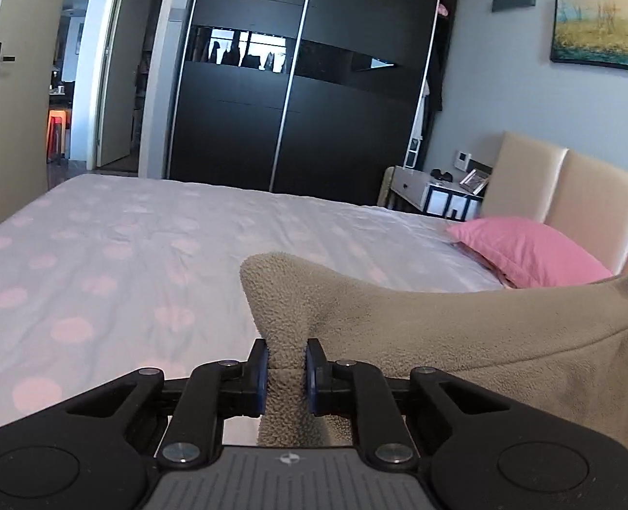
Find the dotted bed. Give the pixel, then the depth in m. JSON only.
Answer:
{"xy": [117, 276], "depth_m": 0.660}

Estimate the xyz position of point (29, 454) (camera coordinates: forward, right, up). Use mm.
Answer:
(45, -54, -39)

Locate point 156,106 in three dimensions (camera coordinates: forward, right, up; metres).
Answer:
(1.994, -0.981, 0.947)

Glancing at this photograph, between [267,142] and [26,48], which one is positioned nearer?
[26,48]

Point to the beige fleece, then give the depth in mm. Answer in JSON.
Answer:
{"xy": [457, 339], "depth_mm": 158}

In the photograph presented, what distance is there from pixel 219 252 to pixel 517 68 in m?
1.93

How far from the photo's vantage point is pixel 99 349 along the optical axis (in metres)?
0.46

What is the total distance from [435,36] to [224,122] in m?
1.69

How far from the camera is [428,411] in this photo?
82mm

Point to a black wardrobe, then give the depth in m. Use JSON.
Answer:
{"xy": [301, 82], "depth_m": 2.184}

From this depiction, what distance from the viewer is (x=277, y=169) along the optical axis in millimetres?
2388

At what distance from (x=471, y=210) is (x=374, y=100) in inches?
40.65

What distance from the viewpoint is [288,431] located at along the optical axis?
0.13 meters

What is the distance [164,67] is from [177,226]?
1552mm

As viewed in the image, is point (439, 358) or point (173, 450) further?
point (439, 358)

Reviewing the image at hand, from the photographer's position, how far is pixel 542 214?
4.540ft

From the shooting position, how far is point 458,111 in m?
2.20

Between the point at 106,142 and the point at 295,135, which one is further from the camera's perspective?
the point at 106,142

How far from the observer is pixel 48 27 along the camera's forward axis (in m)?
1.48

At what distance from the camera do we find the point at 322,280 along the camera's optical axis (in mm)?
166
